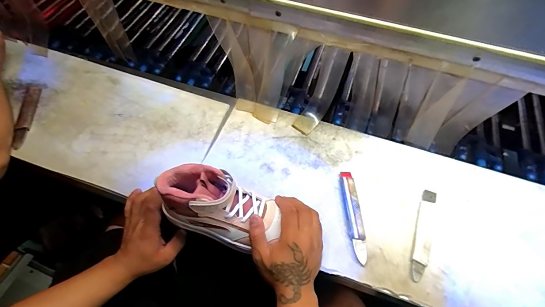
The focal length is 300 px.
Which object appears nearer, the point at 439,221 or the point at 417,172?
the point at 439,221

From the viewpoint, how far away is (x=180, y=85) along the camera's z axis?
724 mm

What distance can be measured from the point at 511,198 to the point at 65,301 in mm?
780

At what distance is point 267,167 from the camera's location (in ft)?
1.95

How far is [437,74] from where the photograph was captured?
495mm

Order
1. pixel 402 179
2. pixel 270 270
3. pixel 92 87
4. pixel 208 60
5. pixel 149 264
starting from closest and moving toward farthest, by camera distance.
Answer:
pixel 270 270
pixel 149 264
pixel 402 179
pixel 92 87
pixel 208 60

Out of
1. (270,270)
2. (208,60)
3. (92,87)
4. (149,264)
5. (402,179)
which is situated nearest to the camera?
(270,270)

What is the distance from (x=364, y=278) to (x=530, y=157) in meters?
0.51

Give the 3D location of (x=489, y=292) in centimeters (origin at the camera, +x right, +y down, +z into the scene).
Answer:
(34.0, 21.8, 47.7)

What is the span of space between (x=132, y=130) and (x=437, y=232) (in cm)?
61.2

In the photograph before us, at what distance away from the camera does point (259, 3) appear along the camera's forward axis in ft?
1.60

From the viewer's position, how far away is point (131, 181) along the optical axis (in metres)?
0.56

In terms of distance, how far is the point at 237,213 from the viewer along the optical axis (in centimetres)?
46.5

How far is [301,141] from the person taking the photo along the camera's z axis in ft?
2.06

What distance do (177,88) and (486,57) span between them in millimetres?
598

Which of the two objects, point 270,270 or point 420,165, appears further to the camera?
point 420,165

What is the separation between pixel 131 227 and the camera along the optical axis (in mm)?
524

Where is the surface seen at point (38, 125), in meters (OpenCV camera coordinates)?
(-0.486, -0.059, 0.619)

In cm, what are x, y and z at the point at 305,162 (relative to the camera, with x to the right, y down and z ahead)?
(6.6, 1.8, 60.2)

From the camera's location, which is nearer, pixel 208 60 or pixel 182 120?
pixel 182 120

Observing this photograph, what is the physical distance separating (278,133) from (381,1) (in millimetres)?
375

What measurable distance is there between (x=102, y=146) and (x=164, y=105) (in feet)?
0.50

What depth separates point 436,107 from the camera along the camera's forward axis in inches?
21.94
